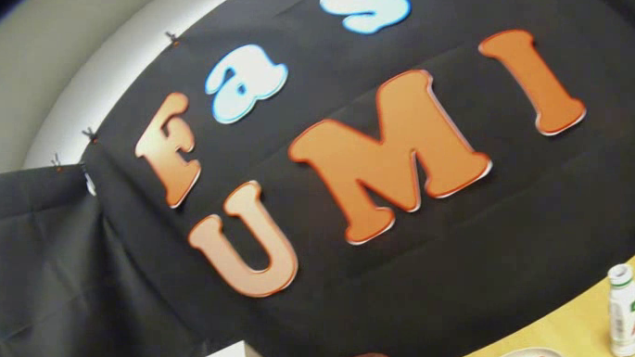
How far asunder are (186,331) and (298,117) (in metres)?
0.80

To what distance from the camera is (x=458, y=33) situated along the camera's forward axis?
20.89 inches

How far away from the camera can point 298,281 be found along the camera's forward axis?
0.68 metres

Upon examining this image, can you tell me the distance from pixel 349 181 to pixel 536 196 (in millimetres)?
402

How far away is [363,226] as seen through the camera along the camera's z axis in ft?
2.02

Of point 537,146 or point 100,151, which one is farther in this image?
point 100,151

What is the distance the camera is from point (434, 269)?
0.57 meters

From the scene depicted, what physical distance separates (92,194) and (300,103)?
2.904 feet

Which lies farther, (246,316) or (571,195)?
(246,316)

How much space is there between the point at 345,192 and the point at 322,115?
0.637 ft

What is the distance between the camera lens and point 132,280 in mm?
777

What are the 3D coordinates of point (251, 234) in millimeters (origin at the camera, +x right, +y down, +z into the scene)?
(-163, 150, 707)

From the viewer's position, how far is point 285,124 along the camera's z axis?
657 millimetres

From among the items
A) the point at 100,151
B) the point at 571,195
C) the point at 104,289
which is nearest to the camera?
the point at 571,195

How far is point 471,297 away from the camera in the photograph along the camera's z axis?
0.55m

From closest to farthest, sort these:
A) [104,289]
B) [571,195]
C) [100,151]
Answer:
[571,195] → [104,289] → [100,151]

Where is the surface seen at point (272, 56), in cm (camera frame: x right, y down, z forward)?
(-11.2, -34.0, 66.1)

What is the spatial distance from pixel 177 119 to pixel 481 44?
77.7 centimetres

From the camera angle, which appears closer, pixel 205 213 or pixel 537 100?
pixel 537 100

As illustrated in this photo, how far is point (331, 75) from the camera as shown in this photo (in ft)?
2.03

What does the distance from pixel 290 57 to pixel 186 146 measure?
0.37m

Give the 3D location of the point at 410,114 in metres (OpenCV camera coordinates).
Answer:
(0.181, -0.153, 0.573)

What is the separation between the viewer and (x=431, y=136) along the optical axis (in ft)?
1.84
